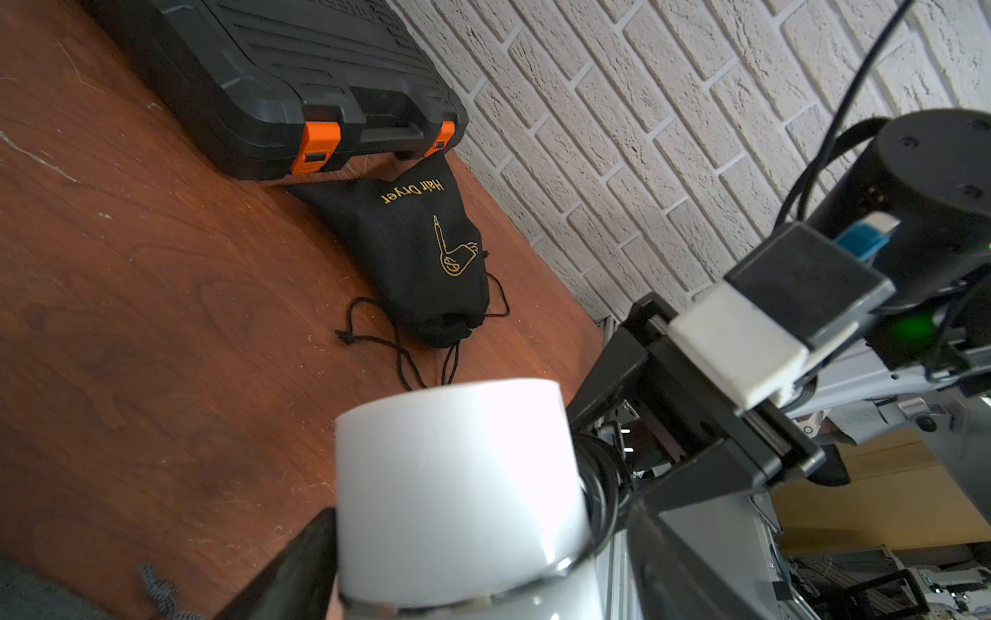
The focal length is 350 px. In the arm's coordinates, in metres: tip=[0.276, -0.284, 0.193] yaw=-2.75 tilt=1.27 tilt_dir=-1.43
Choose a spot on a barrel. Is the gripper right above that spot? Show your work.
Barrel: at (450, 483)
Where the gripper would land: (488, 516)
Gap right in the picture ≈ -0.027 m
Gap up in the picture ≈ -0.002 m
Picture right, in the arm's axes = (cos(yaw), sin(yaw)) = (cos(-2.75), sin(-2.75)) = (-0.924, -0.382)
Picture up, in the arm's axes = (-sin(yaw), cos(yaw)) = (0.382, -0.924)
Move = gap right * picture right + gap up * picture up = -0.027 * (-0.924, -0.382) + (-0.002) * (0.382, -0.924) = (0.024, 0.012) m
New position = tip + move = (0.276, -0.284) + (0.024, 0.012) = (0.300, -0.272) m
Distance to move = sqrt(0.024^2 + 0.012^2) = 0.027 m
Lined up (within 0.02 m)? 0.027 >= 0.02, so no
